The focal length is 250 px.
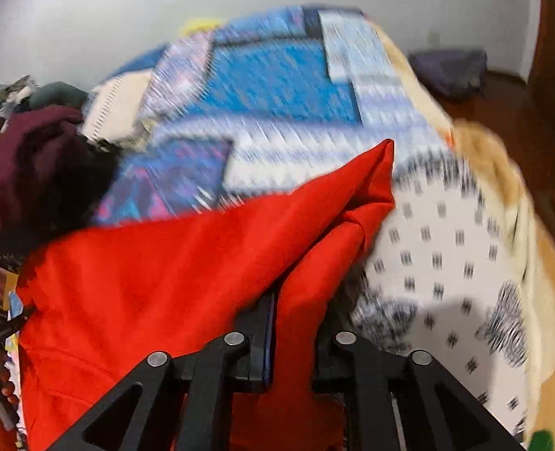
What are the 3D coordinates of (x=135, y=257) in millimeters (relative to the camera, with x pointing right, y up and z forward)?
(-115, -25, 174)

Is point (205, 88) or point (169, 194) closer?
point (169, 194)

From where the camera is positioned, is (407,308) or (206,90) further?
(206,90)

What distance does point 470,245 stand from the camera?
0.108m

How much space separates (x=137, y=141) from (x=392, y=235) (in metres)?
0.325

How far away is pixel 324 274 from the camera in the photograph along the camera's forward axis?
10.2 cm

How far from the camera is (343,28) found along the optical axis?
14.51 inches

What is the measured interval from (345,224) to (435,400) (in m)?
0.094

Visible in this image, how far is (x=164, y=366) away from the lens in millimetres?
62

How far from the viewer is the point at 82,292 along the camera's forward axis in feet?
0.565

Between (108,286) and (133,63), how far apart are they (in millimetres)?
625

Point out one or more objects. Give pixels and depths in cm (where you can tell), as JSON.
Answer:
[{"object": "red garment", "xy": [172, 286]}, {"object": "dark bag", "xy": [448, 70], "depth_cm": 76.1}, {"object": "beige blanket", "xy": [532, 286]}]

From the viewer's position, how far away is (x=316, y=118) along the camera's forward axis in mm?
270

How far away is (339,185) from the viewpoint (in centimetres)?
12.9

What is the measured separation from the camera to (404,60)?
0.339m

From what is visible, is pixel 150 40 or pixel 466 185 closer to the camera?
pixel 466 185

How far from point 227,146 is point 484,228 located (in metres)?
0.239

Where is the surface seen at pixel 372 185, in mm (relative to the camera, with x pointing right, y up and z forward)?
(58, 25, 143)
